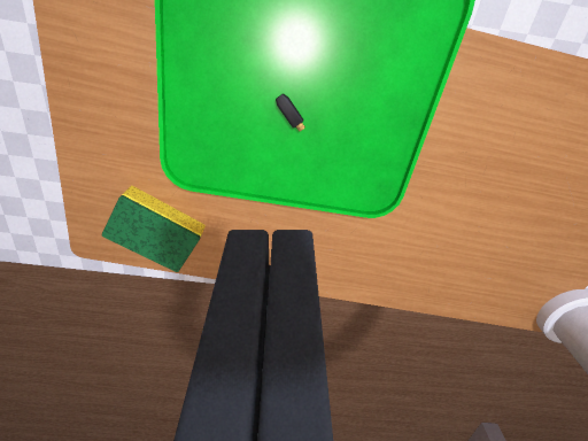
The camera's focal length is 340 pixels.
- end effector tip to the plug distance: 10.4 inches
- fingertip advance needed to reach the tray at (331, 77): 10.7 inches
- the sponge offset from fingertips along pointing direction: 9.4 inches
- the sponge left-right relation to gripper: left
